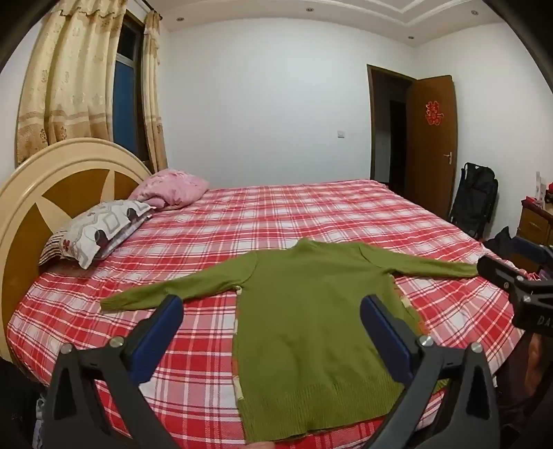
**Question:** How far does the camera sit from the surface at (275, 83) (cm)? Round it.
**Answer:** about 187 cm

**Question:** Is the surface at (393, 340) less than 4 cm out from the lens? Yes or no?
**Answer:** no

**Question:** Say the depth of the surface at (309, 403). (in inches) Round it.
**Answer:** about 9 in

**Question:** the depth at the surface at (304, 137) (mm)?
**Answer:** about 2190 mm

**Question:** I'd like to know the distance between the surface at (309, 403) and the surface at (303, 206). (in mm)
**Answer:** about 936 mm

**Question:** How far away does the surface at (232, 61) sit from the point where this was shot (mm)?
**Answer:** about 1687 mm

